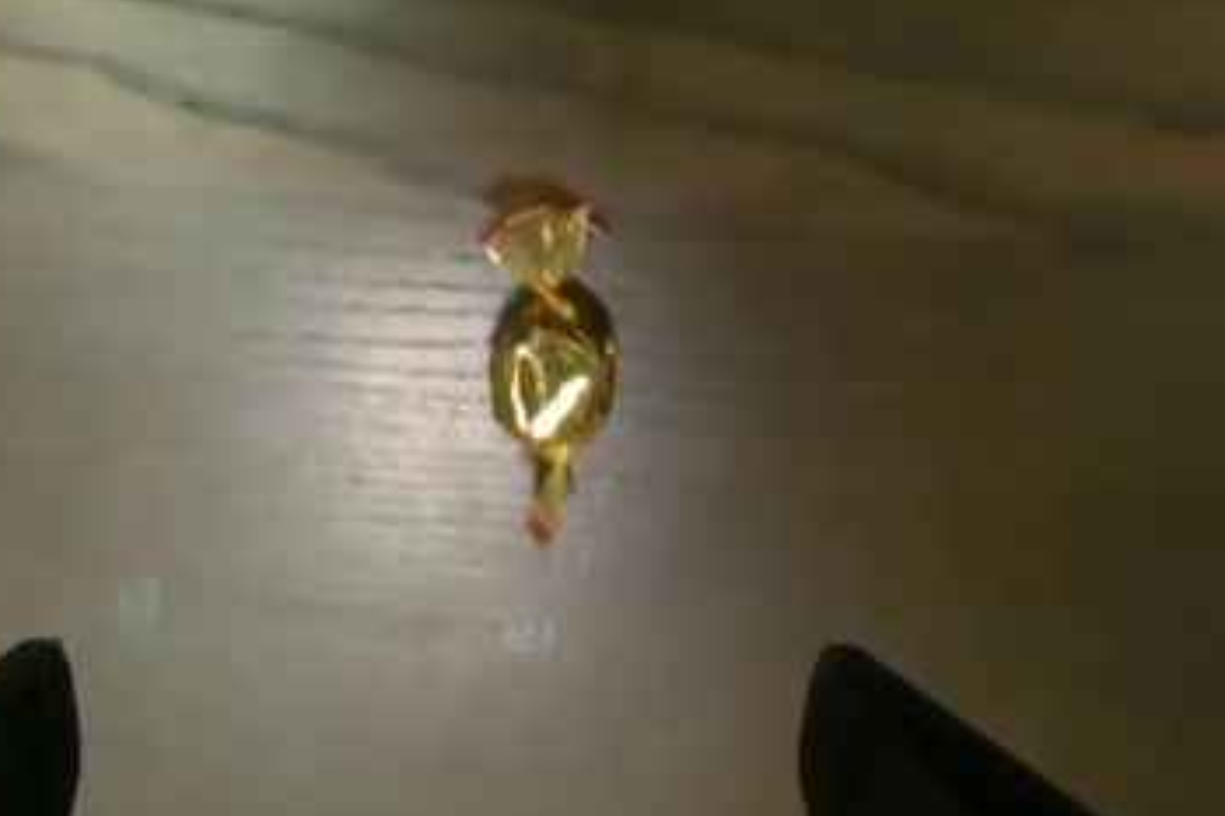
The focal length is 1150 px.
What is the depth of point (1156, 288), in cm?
20.3
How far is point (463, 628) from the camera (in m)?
0.221
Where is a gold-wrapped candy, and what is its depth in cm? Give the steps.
Pixel: (551, 365)
Endpoints: (544, 178), (560, 521)
Size in the image = √((560 − 544)² + (521 − 178)²) = 343 px
True size ≈ 6.1 cm
Distance from the camera = focal length × true size ÷ size in the image = 1150 × 6.1 ÷ 343 = 20.5 cm
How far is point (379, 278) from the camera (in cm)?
20.6
